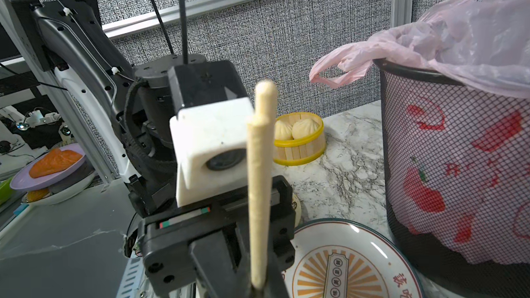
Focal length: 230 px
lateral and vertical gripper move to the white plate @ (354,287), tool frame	0.13 m right, 0.22 m down
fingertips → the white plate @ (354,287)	0.29 m
